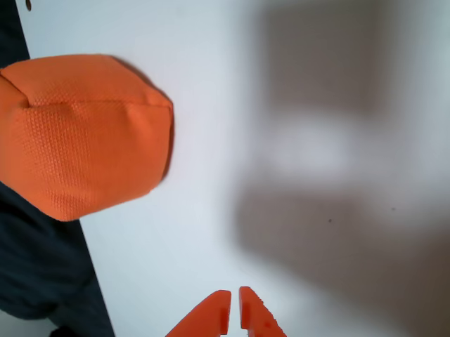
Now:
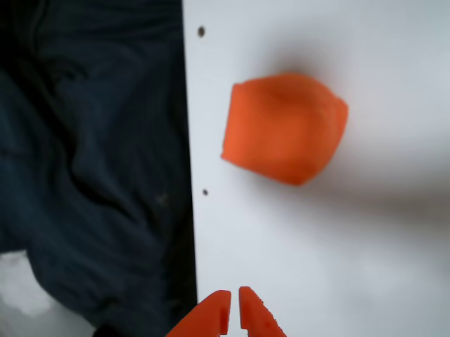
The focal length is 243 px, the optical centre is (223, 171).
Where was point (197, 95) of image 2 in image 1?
hidden
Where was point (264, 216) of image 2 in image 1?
[137, 255]
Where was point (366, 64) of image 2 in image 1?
[198, 34]
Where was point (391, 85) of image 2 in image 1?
[236, 72]
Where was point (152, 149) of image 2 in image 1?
hidden
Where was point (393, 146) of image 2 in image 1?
[256, 175]
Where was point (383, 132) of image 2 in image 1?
[240, 152]
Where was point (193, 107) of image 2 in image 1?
hidden
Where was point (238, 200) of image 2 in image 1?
[110, 231]
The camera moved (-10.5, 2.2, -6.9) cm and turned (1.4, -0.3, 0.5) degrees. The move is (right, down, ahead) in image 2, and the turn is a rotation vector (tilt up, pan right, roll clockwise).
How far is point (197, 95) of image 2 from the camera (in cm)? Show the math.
Same point in image 1: hidden, so can't triangulate
Estimated depth ≈ 24.4 cm
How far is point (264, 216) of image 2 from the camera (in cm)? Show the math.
Same point in image 1: (137, 255)
Lens distortion: small
Corrected for the turn = (137, 255) rotated by (-1.4, 0.3, -0.5) degrees = (138, 262)
Disparity in x = 138 - 264 = -126 px
Pixels from centre = 138 - 223 = -85 px
Depth = (focal length × move right - pixels from centre × move ahead) / disparity = (243 × (-10.5) - (-85) × (-6.9)) / (-126) = (-2551.5 - 586.5) / (-126) = -3138 / (-126) = 24.9 cm
